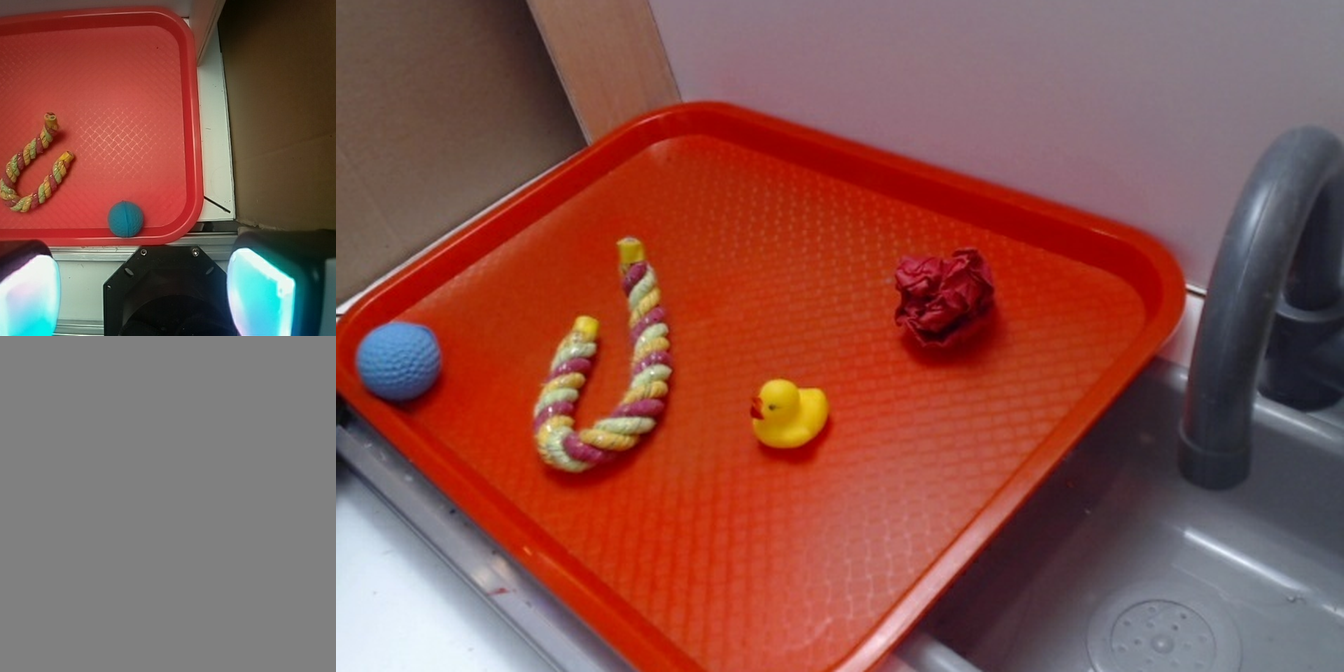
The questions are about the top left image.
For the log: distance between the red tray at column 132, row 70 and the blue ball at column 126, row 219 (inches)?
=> 8 inches
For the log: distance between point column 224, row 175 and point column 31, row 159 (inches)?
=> 10 inches
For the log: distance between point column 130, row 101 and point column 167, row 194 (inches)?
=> 5 inches
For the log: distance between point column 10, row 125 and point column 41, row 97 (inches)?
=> 2 inches
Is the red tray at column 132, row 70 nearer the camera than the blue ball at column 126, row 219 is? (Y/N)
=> N
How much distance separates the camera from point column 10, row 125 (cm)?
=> 28 centimeters
